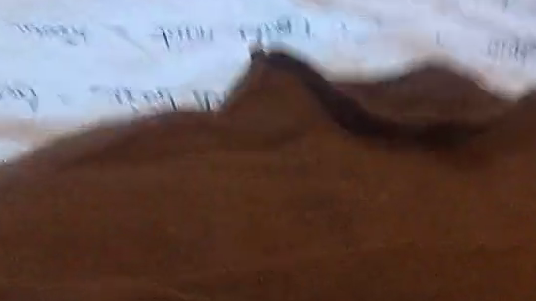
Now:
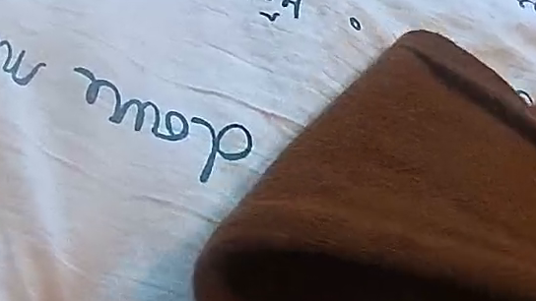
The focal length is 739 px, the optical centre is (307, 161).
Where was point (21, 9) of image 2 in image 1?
out of view
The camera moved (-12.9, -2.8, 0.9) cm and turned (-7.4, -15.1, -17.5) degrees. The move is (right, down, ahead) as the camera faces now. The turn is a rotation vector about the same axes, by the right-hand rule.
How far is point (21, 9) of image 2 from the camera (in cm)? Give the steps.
Same point in image 1: out of view, so can't triangulate
Depth ≈ 19.4 cm
